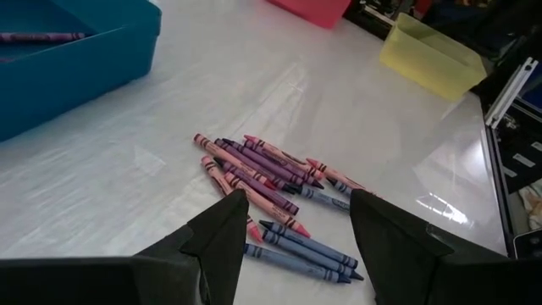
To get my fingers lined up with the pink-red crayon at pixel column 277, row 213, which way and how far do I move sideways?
0.7 centimeters to the left
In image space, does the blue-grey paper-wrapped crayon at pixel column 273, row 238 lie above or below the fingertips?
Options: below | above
below
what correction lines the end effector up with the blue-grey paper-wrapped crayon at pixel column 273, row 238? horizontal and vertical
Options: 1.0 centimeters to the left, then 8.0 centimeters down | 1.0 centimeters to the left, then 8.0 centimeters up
1.0 centimeters to the left, then 8.0 centimeters down
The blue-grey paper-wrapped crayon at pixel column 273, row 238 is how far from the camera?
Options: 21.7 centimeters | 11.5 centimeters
21.7 centimeters
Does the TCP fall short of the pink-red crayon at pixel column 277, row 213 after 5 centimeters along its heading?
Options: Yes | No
Yes
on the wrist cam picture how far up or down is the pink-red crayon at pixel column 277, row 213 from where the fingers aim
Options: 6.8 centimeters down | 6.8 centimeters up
6.8 centimeters down
